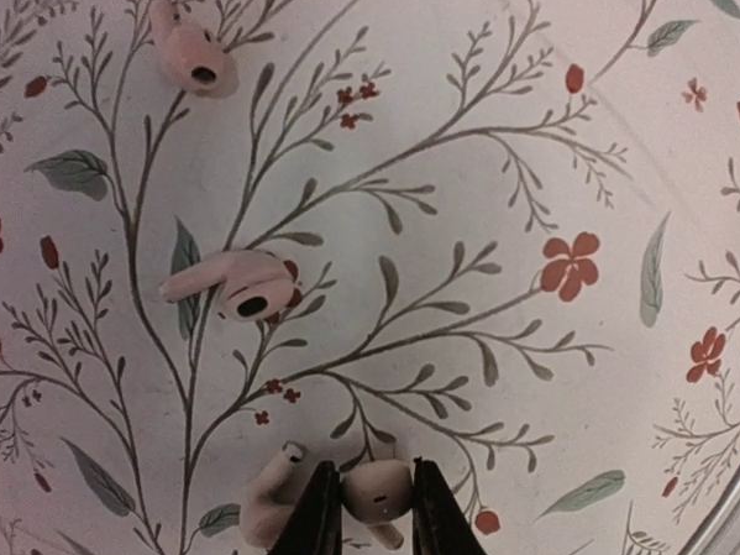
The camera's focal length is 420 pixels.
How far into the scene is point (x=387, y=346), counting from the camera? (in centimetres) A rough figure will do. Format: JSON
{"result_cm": 10}
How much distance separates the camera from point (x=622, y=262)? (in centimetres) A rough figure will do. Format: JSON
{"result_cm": 10}
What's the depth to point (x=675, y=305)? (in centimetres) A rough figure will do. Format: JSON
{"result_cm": 10}
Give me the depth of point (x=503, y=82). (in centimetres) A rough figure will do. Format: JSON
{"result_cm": 9}
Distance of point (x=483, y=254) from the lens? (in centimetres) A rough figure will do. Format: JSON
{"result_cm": 10}
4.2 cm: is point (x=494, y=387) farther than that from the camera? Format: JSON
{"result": true}
